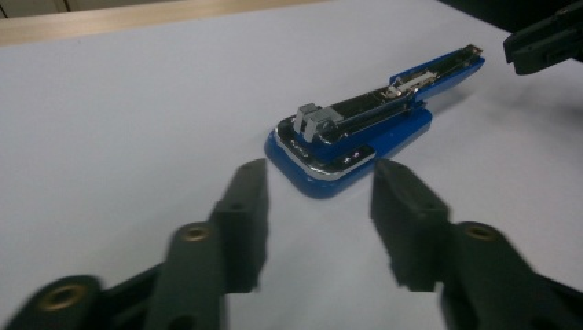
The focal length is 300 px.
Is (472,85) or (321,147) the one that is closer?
(321,147)

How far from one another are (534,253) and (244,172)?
0.593 feet

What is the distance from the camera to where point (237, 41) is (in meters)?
0.282

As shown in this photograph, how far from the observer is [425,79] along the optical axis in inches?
8.90

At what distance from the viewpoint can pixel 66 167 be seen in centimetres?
16.0

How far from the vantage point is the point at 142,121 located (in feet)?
0.628

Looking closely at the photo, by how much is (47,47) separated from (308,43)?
8.72 inches

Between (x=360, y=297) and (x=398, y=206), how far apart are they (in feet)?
0.252

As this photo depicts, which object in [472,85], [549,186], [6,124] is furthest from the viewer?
[472,85]

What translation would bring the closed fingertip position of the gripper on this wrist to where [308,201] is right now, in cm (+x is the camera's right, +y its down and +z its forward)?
(0.0, 1.3, 5.7)

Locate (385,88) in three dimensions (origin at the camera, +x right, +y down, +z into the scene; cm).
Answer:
(6.6, -5.4, 21.0)

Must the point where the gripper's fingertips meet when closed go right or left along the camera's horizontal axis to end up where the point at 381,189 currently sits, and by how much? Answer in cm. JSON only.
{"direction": "right", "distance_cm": 1.8}

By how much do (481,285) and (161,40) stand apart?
0.287 m

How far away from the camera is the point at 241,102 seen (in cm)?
22.2

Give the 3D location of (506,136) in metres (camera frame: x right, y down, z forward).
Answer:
(0.182, -0.024, 0.251)

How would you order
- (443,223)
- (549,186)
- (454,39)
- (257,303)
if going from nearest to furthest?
(443,223) < (257,303) < (549,186) < (454,39)

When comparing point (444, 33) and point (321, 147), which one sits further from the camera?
point (444, 33)

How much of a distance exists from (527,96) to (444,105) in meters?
0.117

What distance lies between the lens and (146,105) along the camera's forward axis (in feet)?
0.664

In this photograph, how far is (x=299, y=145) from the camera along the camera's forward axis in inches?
6.90

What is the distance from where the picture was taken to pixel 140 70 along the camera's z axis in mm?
227

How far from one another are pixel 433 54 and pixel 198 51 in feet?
0.850

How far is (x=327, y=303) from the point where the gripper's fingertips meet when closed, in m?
0.059

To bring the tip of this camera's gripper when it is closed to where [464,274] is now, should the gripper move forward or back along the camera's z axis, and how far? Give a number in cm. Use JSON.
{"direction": "back", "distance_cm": 5.6}

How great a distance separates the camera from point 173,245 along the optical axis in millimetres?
67

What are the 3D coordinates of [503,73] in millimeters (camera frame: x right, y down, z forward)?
(244, -105, 340)

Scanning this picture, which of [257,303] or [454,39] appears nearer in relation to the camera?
[257,303]
